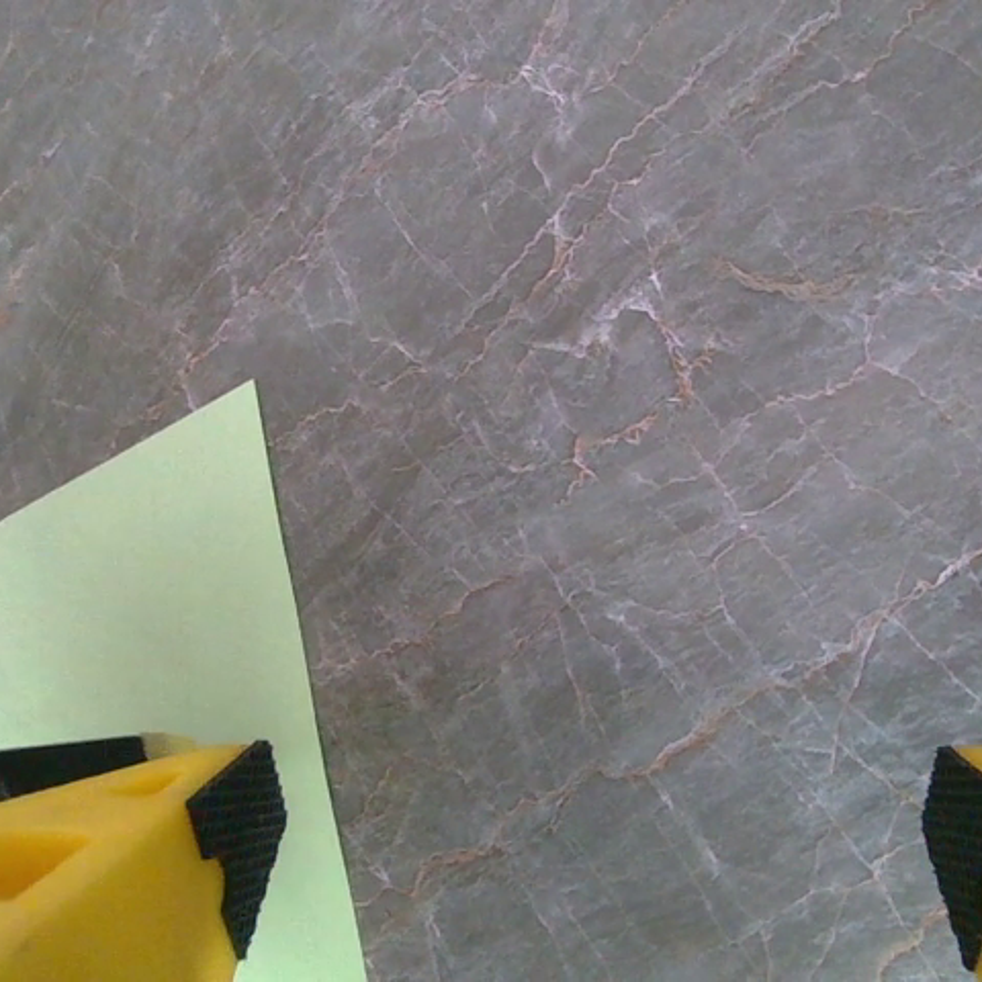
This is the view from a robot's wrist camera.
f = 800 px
The left-right offset of the creased pale green paper sheet at pixel (127, 604) with respect to the end effector is 15.5 cm left.
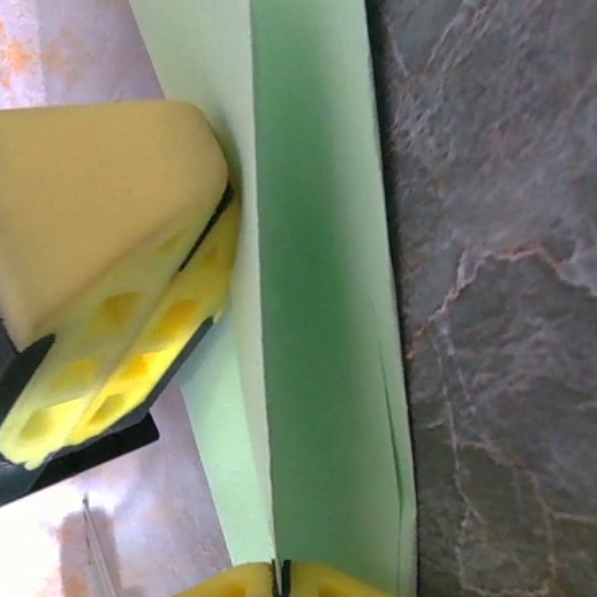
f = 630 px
The left-right offset of the paper at pixel (322, 439) with respect to the end effector is 0.5 cm right.
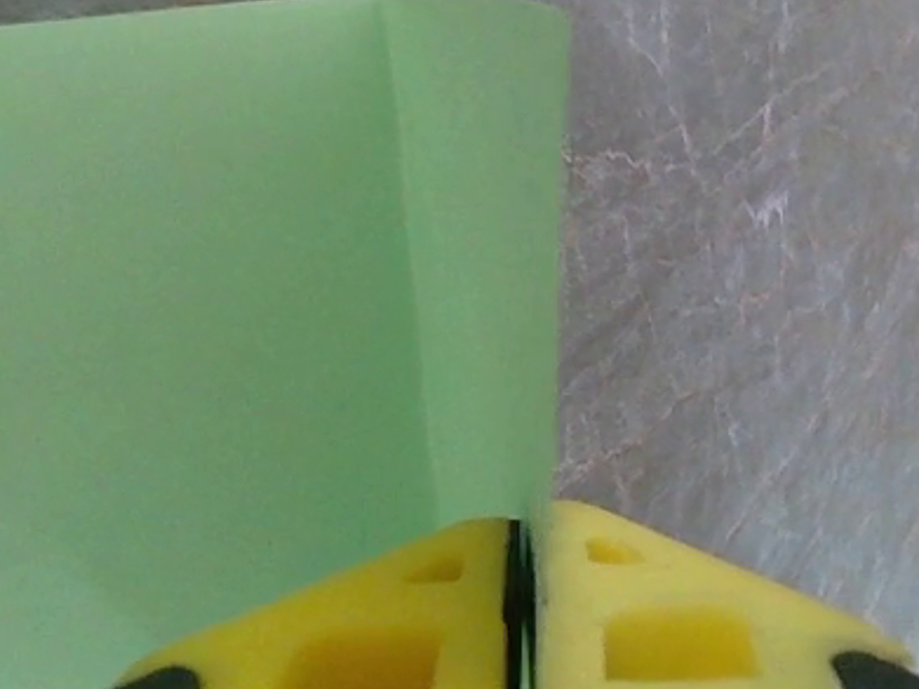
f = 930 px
The left-right offset of the creased pale green paper sheet at pixel (172, 297) with respect to the end effector is 5.5 cm left.
